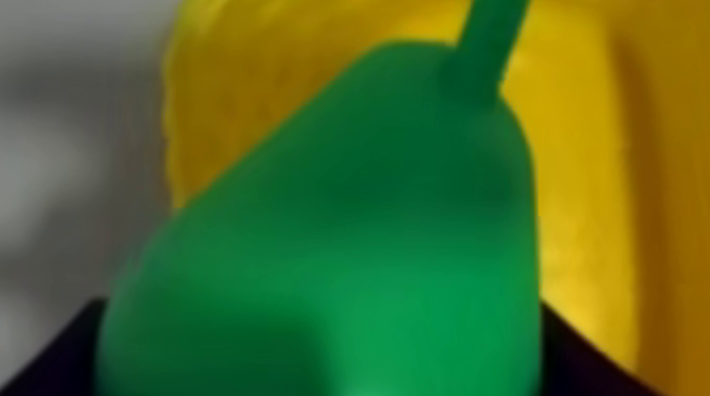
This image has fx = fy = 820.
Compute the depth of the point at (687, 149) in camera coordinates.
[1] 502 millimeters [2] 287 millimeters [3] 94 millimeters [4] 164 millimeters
[2]
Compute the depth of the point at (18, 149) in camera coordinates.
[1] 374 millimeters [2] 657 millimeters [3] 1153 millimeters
[1]
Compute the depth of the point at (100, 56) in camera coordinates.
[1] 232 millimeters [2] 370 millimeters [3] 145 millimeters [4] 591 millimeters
[2]
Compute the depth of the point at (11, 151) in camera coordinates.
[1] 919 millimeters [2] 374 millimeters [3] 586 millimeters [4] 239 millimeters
[2]
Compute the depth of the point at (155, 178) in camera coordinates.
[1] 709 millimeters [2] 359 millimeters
[2]
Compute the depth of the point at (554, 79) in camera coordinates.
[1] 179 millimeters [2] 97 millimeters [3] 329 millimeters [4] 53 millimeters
[3]
